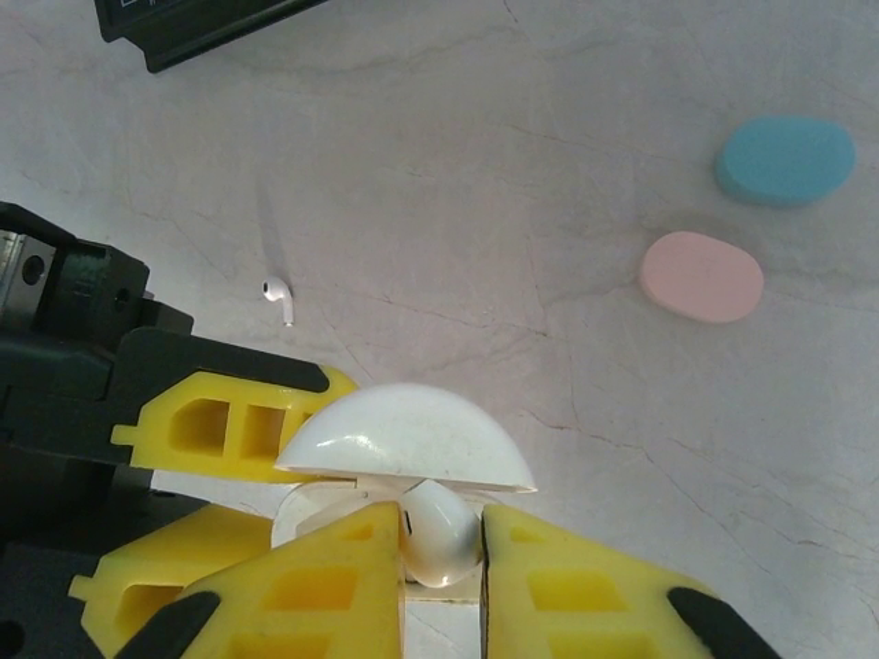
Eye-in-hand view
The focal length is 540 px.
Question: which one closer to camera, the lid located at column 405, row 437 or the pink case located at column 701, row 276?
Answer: lid

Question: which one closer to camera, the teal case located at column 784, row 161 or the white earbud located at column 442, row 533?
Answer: white earbud

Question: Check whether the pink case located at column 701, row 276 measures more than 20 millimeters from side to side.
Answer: yes

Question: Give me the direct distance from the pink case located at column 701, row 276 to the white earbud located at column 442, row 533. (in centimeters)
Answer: 23.9

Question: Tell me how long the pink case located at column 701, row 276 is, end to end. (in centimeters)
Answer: 6.0

